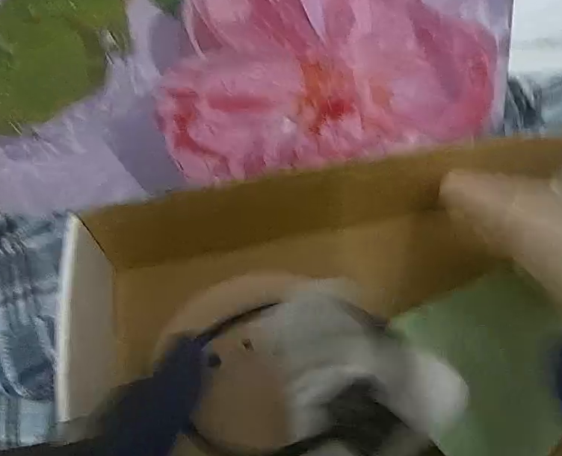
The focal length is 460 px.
| camera range to the green sheet at (493, 378) | 13.5 centimetres |
| d(the green sheet at (493, 378), the open cardboard box at (261, 222)) | 11.0 centimetres |
| range to the open cardboard box at (261, 222) | 19.3 centimetres |
| proximity winner the spot at (163, 22) vs the spot at (53, 220) | The spot at (163, 22) |
| foreground pick, the spot at (535, 35) vs the spot at (192, 80) | The spot at (192, 80) |
| true distance the spot at (53, 220) to the spot at (127, 251) | 6.7 centimetres |
| straight-line distance the spot at (410, 319) to the spot at (163, 22) | 16.4 centimetres |
